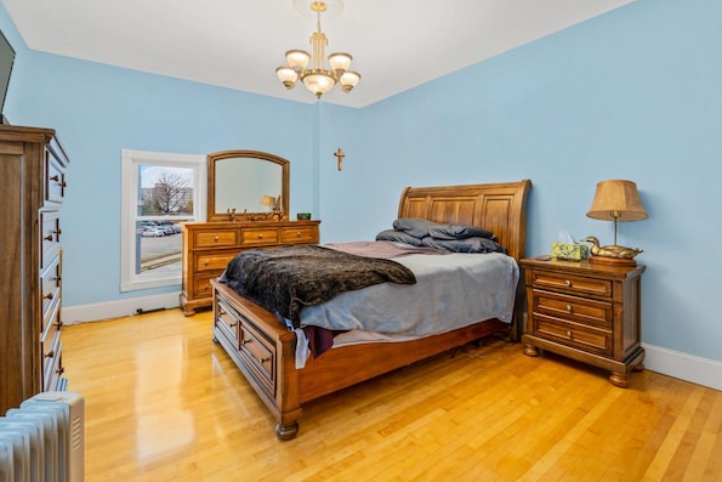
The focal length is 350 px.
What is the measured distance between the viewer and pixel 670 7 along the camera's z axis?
8.11ft

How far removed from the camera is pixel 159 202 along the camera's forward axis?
4.16 m

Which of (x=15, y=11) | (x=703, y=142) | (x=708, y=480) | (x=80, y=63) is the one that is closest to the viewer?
(x=708, y=480)

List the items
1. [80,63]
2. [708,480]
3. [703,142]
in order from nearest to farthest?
[708,480]
[703,142]
[80,63]

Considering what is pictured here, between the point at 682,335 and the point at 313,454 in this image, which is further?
the point at 682,335

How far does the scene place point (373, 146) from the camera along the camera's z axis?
5.17 meters

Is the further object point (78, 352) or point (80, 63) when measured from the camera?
point (80, 63)

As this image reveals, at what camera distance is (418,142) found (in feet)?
14.6

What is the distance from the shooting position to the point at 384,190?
5.03 meters

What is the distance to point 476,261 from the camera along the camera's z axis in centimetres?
281

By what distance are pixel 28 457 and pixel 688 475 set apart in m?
2.44

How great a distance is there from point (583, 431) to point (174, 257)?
14.0 ft

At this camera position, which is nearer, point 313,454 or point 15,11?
point 313,454

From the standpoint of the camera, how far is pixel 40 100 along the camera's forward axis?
3406 mm

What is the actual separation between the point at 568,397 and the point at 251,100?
4669mm

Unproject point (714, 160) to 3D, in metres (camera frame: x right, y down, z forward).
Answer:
(2.34, -0.53, 2.32)

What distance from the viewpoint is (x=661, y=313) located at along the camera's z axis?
2.58m

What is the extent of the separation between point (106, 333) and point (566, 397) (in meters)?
3.84

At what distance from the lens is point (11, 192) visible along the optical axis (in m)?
1.16

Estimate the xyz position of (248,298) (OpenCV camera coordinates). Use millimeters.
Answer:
(-782, 396, 2460)

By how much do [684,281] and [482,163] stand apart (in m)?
1.94

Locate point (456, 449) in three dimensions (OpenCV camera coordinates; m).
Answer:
(0.47, 1.03, 1.75)

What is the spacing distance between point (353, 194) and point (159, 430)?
13.2 ft
